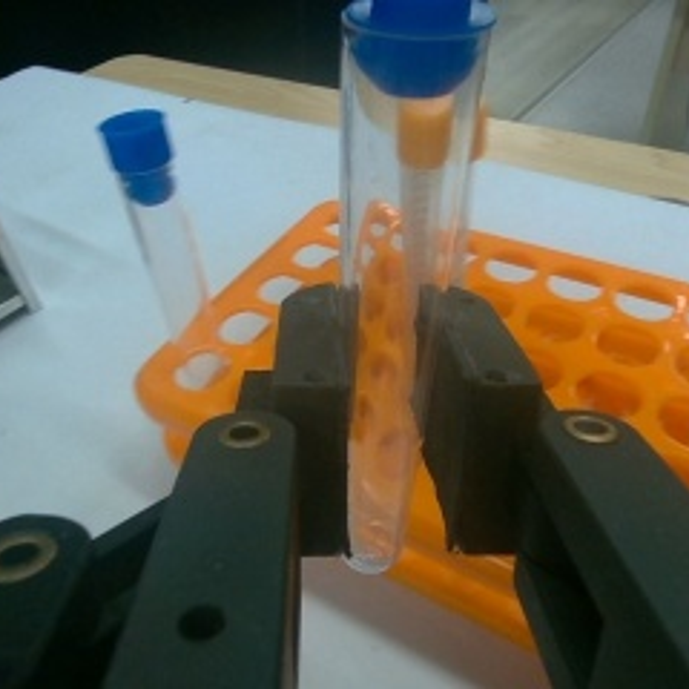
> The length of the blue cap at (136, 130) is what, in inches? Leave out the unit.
0.8
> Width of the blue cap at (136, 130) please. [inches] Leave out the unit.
0.6
